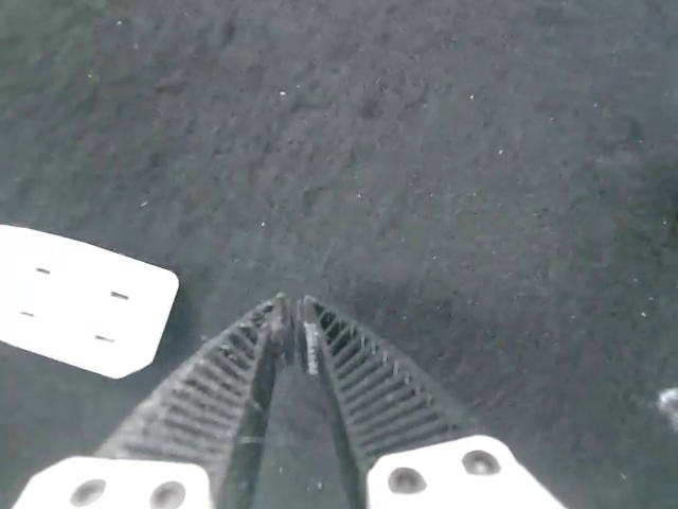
> What's the camera's distance to the white outlet seen at column 74, row 312, in cm?
The camera is 13.1 cm from the white outlet seen at column 74, row 312.
> Depth to the spot at column 410, row 87, please. I need it in cm.
Maybe 15.0 cm.
> Tell me the distance between the camera and the spot at column 159, row 266. I need it in cm.
Close to 14.4 cm.
> Depth comparison between the spot at column 436, row 221 and the spot at column 130, row 429: which is farther?
Probably the spot at column 436, row 221.
> Camera-to-spot at column 31, row 123 range, in cm?
Estimated at 14.6 cm.
> Tell me the distance between the camera and the spot at column 74, row 23. I need it in cm.
The camera is 14.8 cm from the spot at column 74, row 23.
